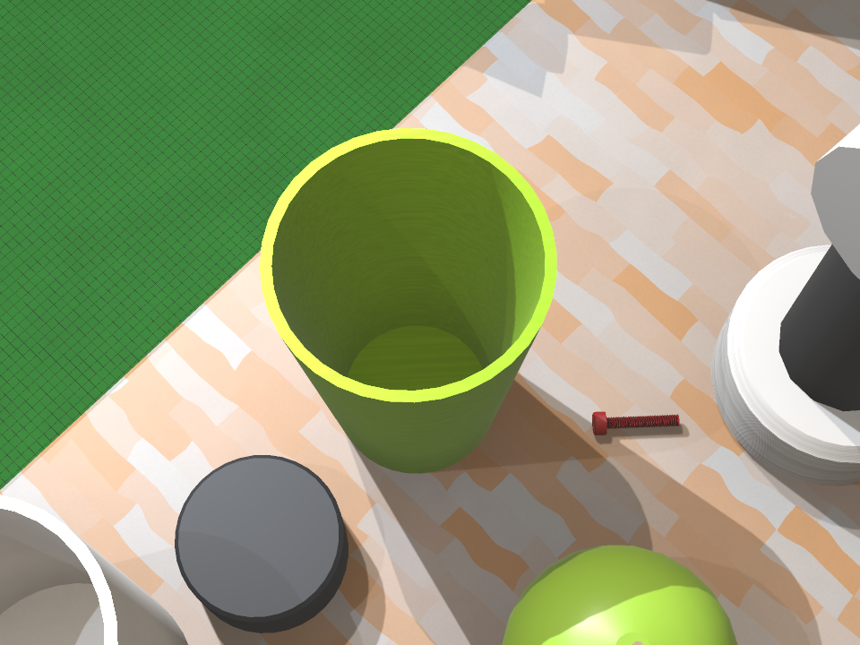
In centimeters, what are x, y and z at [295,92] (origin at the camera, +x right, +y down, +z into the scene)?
(-13.3, -22.7, 137.9)

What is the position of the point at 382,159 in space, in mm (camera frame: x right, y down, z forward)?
(-12, -43, 369)

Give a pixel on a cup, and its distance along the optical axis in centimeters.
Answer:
(409,288), 43.7 centimeters

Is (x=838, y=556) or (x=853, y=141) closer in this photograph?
(x=853, y=141)

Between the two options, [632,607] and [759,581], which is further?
[759,581]

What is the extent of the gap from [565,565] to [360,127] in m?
1.013

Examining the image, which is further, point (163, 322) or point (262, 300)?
point (163, 322)

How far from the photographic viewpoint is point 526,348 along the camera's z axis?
13.46 inches

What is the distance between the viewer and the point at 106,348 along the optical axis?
1287mm

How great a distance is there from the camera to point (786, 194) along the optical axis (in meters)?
0.481

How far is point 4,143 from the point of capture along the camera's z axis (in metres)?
1.362

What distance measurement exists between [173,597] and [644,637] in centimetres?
15.2

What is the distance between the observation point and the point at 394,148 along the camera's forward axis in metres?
0.365

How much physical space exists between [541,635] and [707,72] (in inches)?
8.77

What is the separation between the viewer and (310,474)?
16.60 inches

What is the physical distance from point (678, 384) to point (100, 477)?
0.622 ft

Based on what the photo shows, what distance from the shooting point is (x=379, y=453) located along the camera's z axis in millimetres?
423

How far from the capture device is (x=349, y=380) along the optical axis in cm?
33.9
